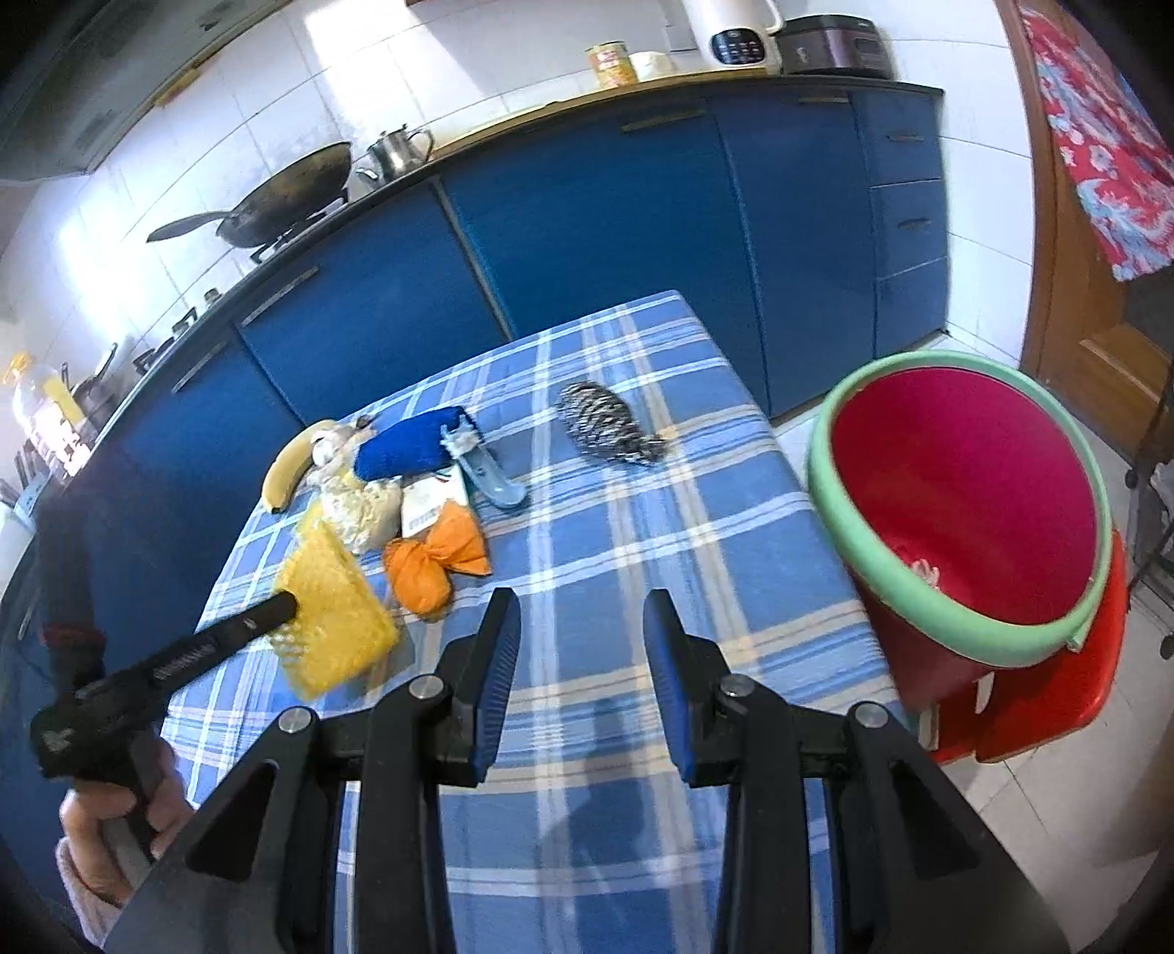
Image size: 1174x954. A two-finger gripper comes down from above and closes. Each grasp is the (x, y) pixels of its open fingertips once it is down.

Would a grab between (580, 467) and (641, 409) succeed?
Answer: Yes

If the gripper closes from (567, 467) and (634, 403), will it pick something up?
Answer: Yes

